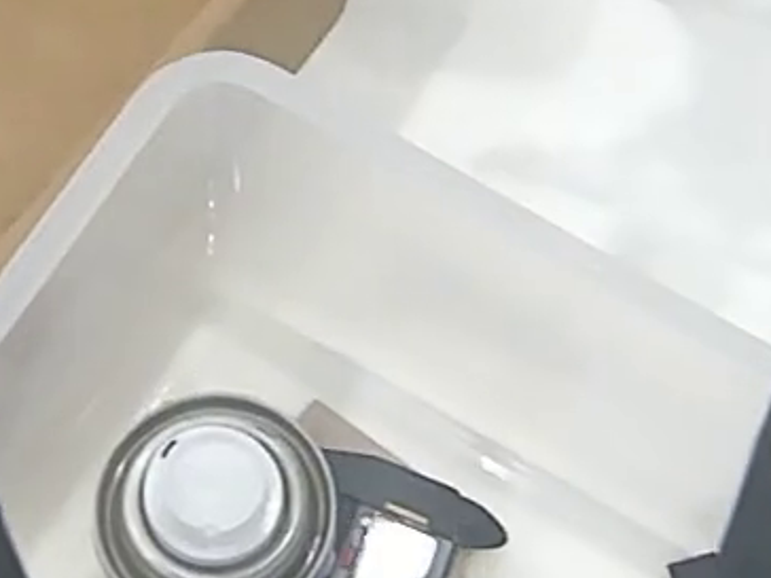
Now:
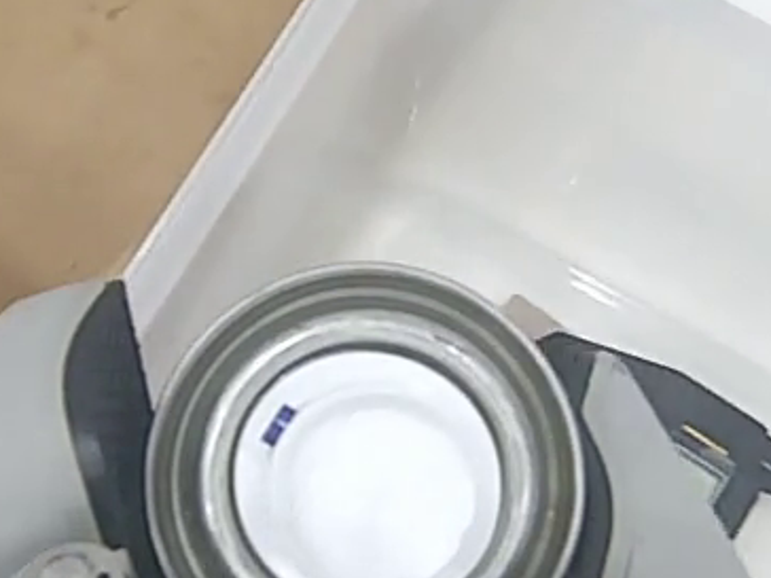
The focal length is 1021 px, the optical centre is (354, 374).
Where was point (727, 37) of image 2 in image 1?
[363, 144]
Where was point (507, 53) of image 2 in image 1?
[207, 166]
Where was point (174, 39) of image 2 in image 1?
out of view
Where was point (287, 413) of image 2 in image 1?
moved
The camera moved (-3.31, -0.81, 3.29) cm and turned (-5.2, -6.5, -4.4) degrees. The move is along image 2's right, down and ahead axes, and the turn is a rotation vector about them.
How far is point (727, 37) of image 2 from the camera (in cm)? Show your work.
Match in image 1: (363, 144)
Lens distortion: small
Without the rotation = (363, 144) rotated by (5.2, 6.5, 4.4) degrees = (503, 48)
Shift in x = 503 - 727 = -224 px
Pixels from centre = 503 - 354 = 149 px
Depth = (focal length · move right - pixels from centre · move ahead) / shift = (1021 · (-3.31) - 149 · 3.29) / (-224) = (-3379.51 - 490.21) / (-224) = -3869.72 / (-224) = 17.3 cm
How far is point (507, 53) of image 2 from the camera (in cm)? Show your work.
Match in image 1: (207, 166)
Lens distortion: small
Without the rotation = (207, 166) rotated by (5.2, 6.5, 4.4) degrees = (342, 63)
Shift in x = 342 - 507 = -165 px
Pixels from centre = 342 - 354 = -12 px
Depth = (focal length · move right - pixels from centre · move ahead) / shift = (1021 · (-3.31) - (-12) · 3.29) / (-165) = (-3379.51 - (-39.48)) / (-165) = -3340.03 / (-165) = 20.2 cm
